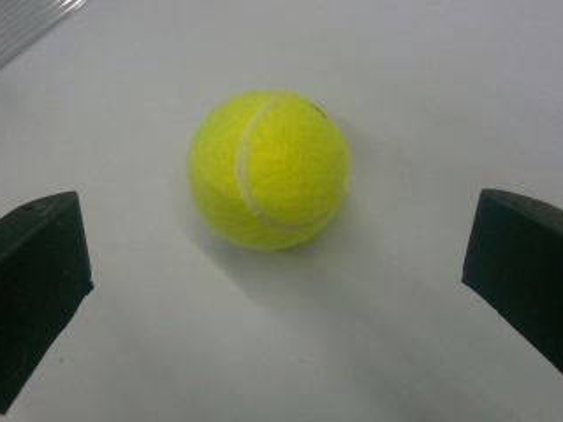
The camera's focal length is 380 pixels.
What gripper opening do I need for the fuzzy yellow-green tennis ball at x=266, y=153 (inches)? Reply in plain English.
The true width of the fuzzy yellow-green tennis ball at x=266, y=153 is 2.3 inches.
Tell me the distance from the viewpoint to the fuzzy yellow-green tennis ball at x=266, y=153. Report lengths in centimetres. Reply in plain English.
The camera sees the fuzzy yellow-green tennis ball at x=266, y=153 at a depth of 13.1 centimetres.
